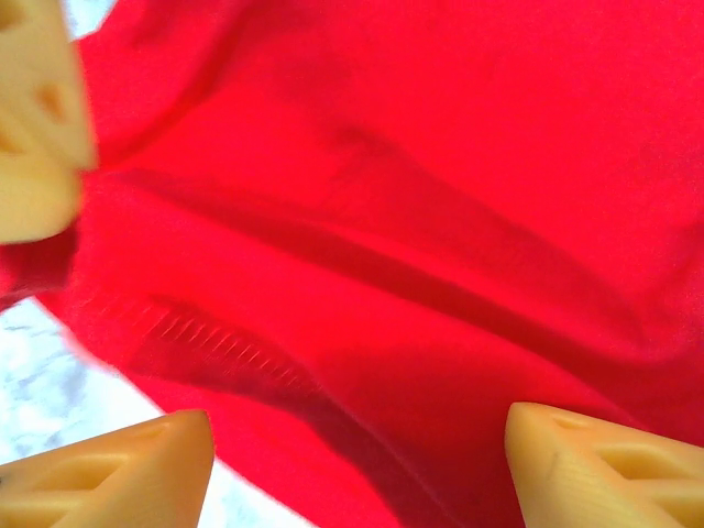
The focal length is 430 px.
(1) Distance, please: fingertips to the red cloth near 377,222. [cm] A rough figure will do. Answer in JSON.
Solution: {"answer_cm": 10}
